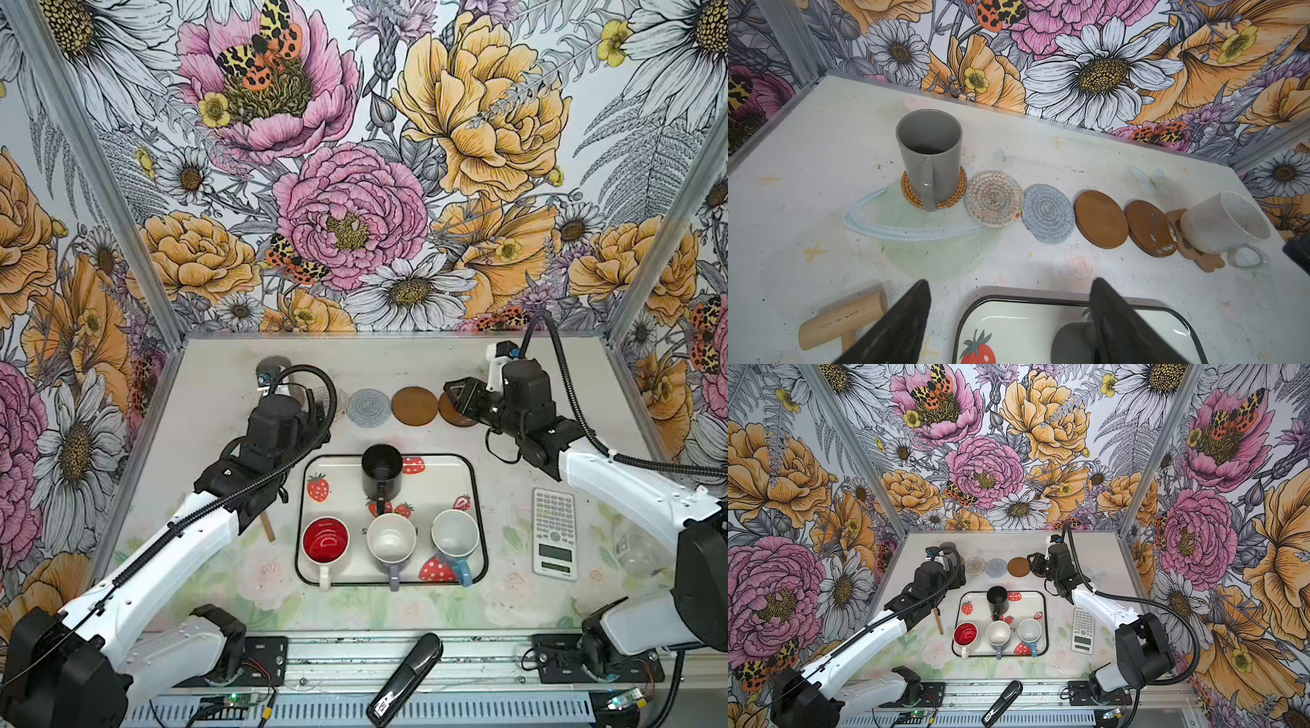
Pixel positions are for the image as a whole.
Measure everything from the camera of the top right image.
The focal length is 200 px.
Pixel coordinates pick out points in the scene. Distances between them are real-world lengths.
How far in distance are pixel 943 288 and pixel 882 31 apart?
1.545 feet

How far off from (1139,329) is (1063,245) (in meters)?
0.302

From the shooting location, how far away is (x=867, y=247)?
282mm

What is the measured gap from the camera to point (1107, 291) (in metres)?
0.081

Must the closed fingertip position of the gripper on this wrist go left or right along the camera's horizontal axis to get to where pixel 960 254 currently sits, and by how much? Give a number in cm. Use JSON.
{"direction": "left", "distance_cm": 7.6}

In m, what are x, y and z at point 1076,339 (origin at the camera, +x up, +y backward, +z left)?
(-0.172, -0.229, -0.074)

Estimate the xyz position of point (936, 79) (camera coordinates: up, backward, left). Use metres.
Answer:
(0.215, -0.491, 0.181)

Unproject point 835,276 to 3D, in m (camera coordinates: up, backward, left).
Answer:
(-0.119, -0.256, 0.220)

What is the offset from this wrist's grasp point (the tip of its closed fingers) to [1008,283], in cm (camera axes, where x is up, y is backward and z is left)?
(-9.7, -20.6, 0.4)

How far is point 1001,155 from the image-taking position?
432 mm

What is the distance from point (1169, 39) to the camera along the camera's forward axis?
1.334 ft

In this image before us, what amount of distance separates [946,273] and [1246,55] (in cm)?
69.9

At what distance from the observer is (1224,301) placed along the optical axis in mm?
369

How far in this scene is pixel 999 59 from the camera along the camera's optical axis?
44.8 centimetres

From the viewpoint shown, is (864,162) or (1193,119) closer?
(864,162)

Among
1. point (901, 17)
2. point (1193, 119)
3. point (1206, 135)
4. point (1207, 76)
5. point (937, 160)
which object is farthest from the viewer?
point (1206, 135)

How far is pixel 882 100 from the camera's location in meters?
0.435

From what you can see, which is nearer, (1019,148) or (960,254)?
(960,254)

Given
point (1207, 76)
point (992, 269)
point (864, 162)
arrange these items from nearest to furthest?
point (992, 269) < point (864, 162) < point (1207, 76)

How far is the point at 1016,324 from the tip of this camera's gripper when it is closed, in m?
0.222

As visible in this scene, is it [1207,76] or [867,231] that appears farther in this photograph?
[1207,76]

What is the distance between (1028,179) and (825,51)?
1.694ft

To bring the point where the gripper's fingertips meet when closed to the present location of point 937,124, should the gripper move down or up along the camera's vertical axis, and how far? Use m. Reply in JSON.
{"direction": "up", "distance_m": 0.120}

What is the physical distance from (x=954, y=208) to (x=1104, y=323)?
0.291 metres

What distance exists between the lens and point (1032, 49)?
1.409ft

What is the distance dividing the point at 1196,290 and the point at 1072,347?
0.298 m

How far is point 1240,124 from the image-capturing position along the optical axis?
0.563 metres
